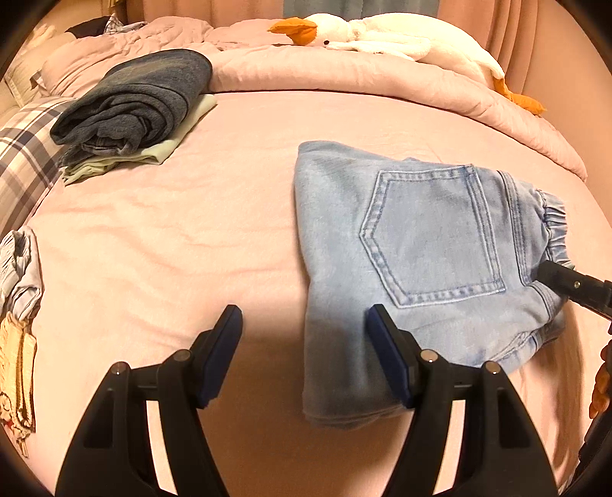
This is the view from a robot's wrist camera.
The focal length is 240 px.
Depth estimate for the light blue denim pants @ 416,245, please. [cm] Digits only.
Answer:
14.0
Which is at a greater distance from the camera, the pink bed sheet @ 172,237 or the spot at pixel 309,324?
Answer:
pink bed sheet @ 172,237
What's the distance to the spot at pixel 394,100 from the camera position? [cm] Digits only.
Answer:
33.9
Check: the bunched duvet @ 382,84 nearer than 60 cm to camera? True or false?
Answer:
true
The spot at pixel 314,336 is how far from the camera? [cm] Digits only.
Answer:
11.1
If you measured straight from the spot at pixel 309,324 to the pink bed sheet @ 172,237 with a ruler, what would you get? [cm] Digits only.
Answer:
12.5
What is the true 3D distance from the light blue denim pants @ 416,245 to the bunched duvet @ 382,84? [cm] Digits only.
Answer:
34.8
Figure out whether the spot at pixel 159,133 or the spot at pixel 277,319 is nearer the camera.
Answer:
spot at pixel 277,319
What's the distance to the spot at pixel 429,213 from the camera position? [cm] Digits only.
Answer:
14.8
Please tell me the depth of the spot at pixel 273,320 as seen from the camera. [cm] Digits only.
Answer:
13.0
